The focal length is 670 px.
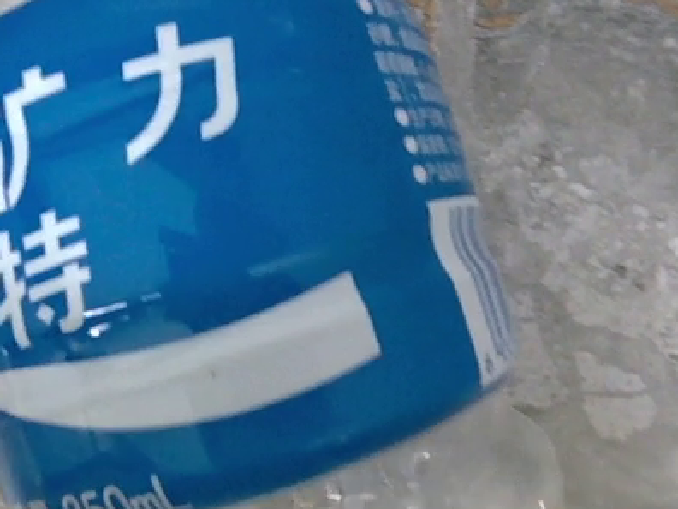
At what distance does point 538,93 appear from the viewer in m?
0.12

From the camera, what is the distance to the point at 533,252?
0.375 feet

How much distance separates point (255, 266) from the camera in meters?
0.06

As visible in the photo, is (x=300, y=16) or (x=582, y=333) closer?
(x=300, y=16)

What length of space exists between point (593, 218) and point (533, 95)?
23mm

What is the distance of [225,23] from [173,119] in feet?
0.04

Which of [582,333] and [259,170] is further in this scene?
[582,333]

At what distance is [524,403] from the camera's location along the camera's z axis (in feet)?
0.37

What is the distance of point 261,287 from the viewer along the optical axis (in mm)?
62

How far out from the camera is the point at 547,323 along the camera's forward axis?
4.48 inches

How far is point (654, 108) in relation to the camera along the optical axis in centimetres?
11.3

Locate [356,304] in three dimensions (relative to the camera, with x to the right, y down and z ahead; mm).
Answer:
(2, 5, 65)

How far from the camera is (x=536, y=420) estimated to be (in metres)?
0.11

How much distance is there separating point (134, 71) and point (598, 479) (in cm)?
9.8

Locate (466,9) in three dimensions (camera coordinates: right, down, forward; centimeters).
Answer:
(2.1, -4.1, 11.6)

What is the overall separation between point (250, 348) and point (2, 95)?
1.34 inches

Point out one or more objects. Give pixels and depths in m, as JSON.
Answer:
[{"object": "blue-labelled bottle", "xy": [196, 247], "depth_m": 0.062}]
